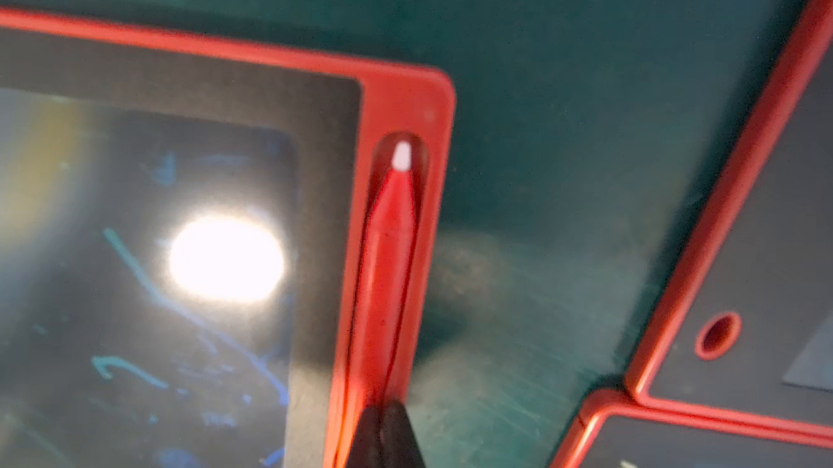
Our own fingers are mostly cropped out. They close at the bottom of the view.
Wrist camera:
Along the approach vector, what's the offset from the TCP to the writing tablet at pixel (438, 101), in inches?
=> 0.3in
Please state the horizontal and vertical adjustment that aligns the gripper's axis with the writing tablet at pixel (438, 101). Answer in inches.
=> right: 0.2in, then up: 2.7in
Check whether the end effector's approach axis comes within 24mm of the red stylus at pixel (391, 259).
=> no
